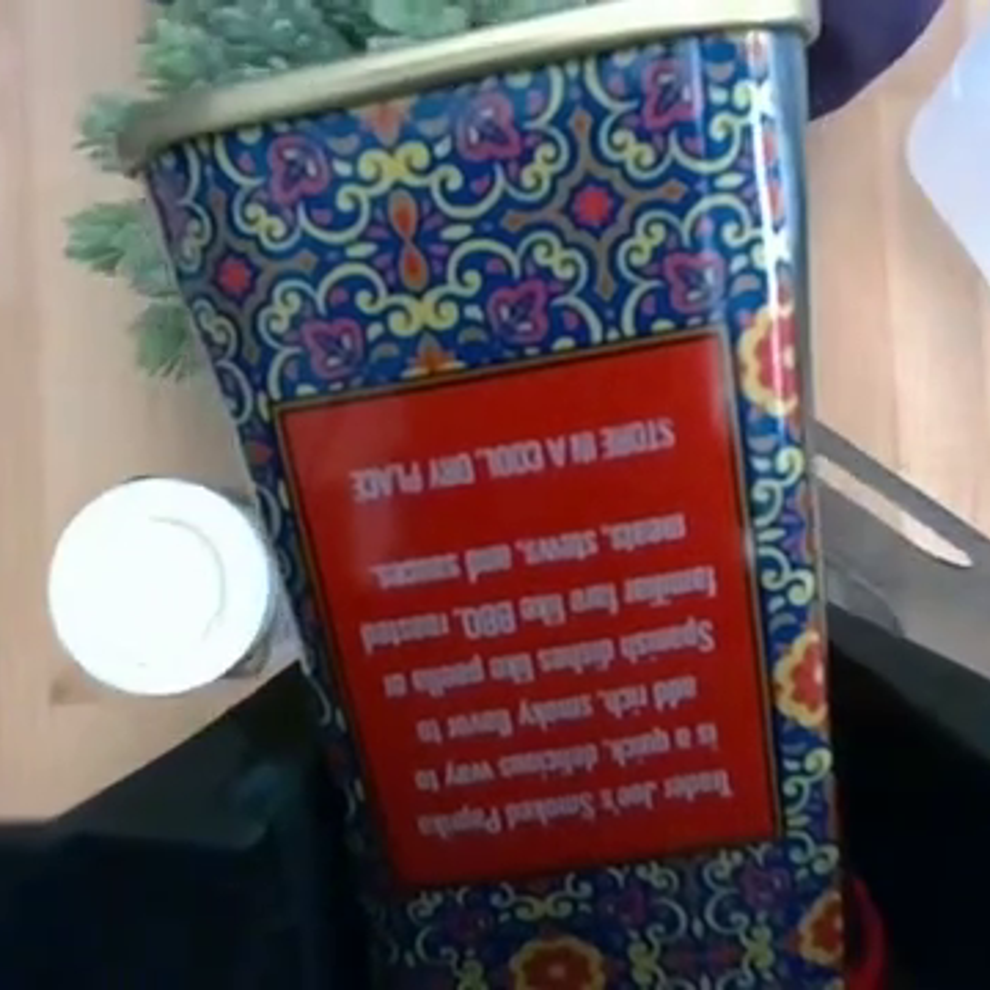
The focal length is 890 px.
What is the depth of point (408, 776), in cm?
6.6
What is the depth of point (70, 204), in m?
0.290
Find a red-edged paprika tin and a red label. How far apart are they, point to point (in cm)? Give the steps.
Red-edged paprika tin: pixel (482, 215), depth ≈ 5.6 cm
Red label: pixel (518, 496), depth ≈ 6.1 cm
Difference in the image plane ≈ 1.8 cm
Depth difference = 6.1 − 5.6 = 0.5 cm
Distance = √(difference in the image plane² + depth difference²) = √(1.8² + 0.5²) = 1.9 cm
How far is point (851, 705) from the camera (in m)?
0.083
